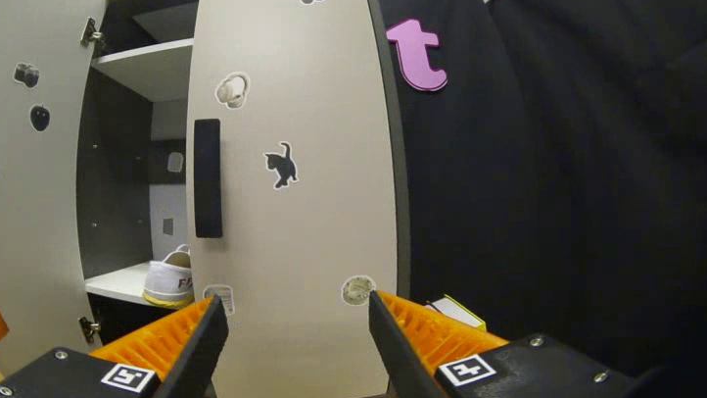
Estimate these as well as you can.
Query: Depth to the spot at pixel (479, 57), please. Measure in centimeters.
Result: 86.2 centimeters
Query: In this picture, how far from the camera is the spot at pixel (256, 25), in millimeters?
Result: 360 millimeters
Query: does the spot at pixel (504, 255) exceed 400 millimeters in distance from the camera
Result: yes
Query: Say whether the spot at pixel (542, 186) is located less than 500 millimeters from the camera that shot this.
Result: no
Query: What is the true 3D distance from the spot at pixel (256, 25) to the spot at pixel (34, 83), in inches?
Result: 13.9 inches
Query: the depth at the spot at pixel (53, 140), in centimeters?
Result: 29.9 centimeters
